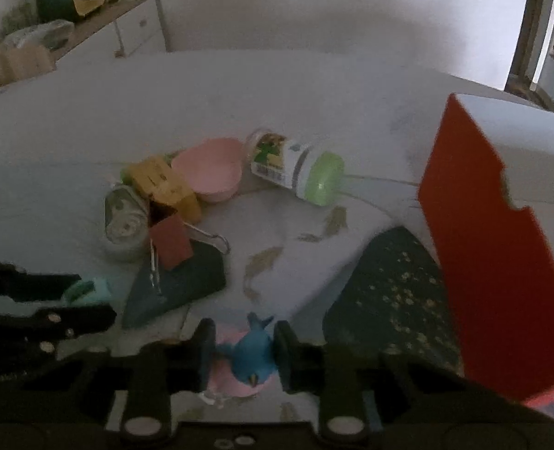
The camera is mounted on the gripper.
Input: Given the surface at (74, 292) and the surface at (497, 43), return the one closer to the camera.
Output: The surface at (74, 292).
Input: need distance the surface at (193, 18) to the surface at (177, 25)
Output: Estimated: 70 millimetres.
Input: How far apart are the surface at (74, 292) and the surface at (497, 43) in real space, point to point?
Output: 1378 millimetres or so.
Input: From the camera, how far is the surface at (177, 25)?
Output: Around 1060 millimetres.
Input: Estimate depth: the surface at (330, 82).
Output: The surface at (330, 82) sits about 440 millimetres away.
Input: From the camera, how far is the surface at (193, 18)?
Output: 1040 millimetres, roughly.
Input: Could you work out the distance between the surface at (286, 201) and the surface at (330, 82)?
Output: Looks like 235 millimetres.
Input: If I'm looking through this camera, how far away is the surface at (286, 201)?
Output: Estimated at 298 millimetres.
